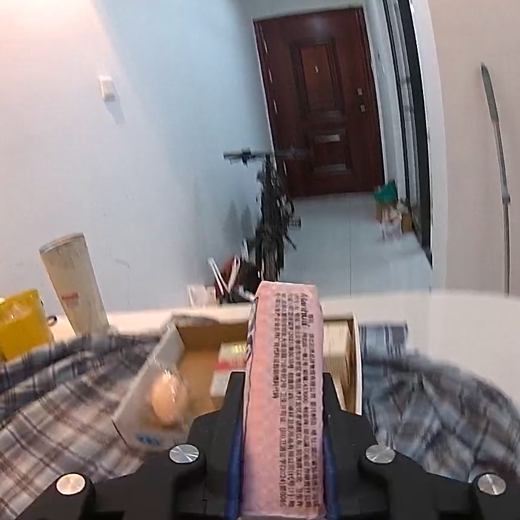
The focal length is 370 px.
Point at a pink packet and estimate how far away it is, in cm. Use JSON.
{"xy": [284, 362], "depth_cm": 10.1}
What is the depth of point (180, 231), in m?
1.83
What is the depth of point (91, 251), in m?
1.17
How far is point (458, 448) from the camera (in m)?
0.27
